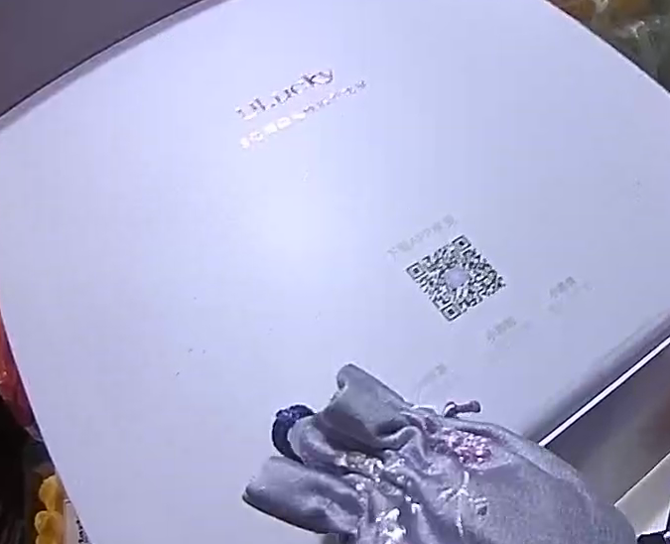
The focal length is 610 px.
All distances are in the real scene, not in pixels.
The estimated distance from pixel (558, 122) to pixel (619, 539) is 13.4 cm.
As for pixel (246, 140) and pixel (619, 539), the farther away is pixel (246, 140).
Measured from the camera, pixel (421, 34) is 20.7 cm away.
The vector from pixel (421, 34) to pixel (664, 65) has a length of 15.3 cm.
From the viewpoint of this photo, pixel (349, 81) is 19.6 cm away.
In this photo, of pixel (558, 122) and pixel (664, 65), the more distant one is pixel (664, 65).
